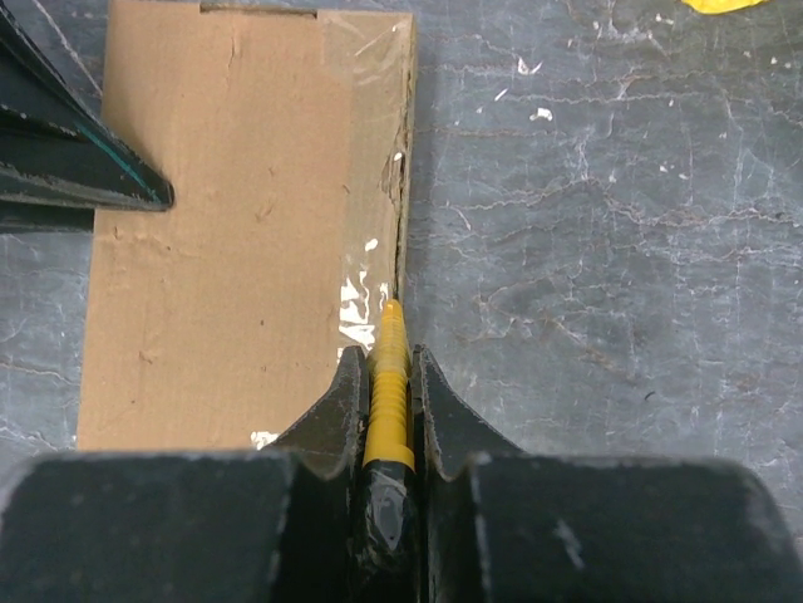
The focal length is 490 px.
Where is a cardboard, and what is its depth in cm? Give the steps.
Location: (271, 113)
Edge pixels: (96, 222), (403, 241)
Size in pixels = sqrt((403 - 96)**2 + (241 - 222)**2) = 308 px
Actual size ~ 13.0 cm
Distance from the camera = focal length * actual size / size in pixels = 490 * 13.0 / 308 = 20.7 cm
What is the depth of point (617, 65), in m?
0.239
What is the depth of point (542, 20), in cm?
23.9
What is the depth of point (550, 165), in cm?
23.8
